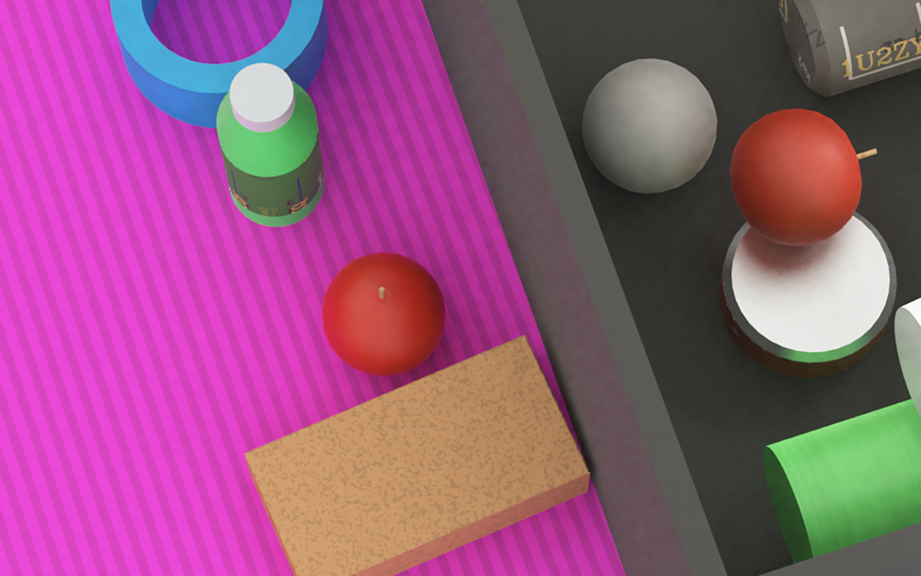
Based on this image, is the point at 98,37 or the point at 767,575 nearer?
the point at 767,575

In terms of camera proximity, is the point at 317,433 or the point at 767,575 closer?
the point at 767,575

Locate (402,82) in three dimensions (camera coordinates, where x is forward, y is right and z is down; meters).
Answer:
(1.643, -0.030, -0.105)

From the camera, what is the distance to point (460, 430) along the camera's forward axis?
1.546 meters

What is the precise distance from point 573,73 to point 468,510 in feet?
0.810

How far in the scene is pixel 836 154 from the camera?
1.523 m

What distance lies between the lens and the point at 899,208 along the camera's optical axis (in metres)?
1.616

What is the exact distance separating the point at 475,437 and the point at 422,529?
52 mm

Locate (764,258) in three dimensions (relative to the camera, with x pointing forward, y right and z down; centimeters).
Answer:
(157.1, 14.9, -1.4)

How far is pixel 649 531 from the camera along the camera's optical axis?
56.10 inches

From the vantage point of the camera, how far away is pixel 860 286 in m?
1.567

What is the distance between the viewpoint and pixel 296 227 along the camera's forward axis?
1.618m

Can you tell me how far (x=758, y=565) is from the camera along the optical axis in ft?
5.113

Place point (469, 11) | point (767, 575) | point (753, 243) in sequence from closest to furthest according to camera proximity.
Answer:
point (767, 575) < point (469, 11) < point (753, 243)

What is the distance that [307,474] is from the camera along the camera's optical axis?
5.050ft

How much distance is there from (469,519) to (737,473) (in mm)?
139

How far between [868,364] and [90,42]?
0.429 meters
